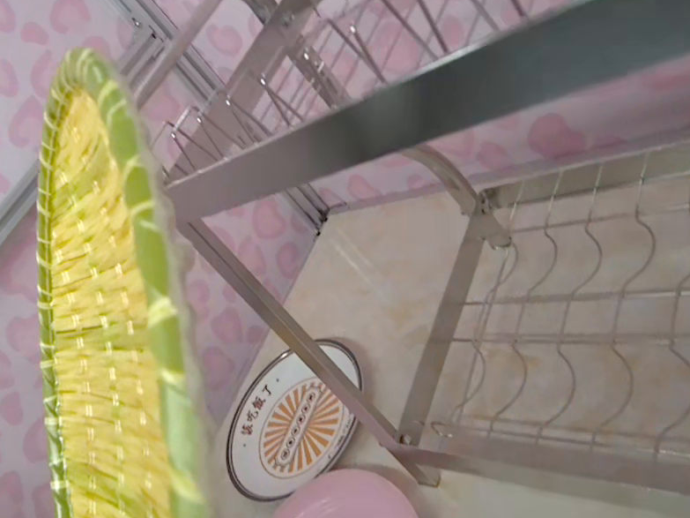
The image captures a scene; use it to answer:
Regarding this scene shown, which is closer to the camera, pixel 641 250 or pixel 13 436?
pixel 641 250

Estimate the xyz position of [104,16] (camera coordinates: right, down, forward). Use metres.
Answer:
(-0.353, -0.335, 0.803)

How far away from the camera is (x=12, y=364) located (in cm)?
68.4

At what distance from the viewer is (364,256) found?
864mm

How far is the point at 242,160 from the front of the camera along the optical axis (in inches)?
12.75

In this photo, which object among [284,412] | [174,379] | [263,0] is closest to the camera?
[174,379]

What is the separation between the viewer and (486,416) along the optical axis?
58.7 cm

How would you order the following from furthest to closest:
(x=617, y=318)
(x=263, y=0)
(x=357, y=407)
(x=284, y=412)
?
(x=284, y=412), (x=617, y=318), (x=357, y=407), (x=263, y=0)

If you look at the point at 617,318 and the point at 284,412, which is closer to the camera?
the point at 617,318

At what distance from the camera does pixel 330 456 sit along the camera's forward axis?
2.166 feet

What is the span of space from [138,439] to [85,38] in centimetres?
79.6

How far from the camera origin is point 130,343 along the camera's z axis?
13.5 centimetres

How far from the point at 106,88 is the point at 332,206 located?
0.941 meters

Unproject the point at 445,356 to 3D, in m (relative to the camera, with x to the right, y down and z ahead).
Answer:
(0.086, 0.086, 0.605)

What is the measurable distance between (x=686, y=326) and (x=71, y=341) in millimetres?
497

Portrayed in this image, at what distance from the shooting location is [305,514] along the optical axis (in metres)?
0.612

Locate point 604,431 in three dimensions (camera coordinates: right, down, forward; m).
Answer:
(0.187, 0.122, 0.519)

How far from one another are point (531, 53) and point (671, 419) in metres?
0.360

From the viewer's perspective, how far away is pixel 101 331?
150mm

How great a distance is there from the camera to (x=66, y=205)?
158 mm

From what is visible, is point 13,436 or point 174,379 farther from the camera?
point 13,436

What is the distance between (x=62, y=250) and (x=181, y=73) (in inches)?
30.54

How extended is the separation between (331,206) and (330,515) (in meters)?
0.539
